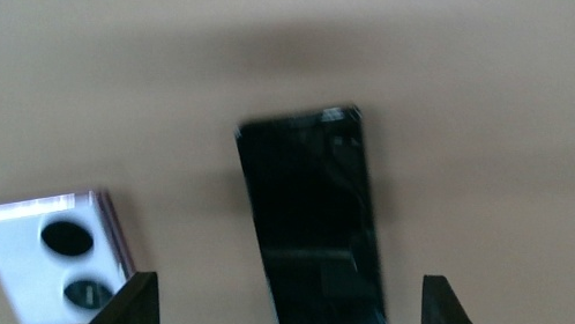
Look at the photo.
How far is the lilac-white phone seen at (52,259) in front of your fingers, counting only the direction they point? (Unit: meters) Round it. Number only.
0.10
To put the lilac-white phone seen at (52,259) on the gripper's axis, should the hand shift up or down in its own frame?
down
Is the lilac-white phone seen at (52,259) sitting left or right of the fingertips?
left
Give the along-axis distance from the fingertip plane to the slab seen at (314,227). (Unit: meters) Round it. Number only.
0.10
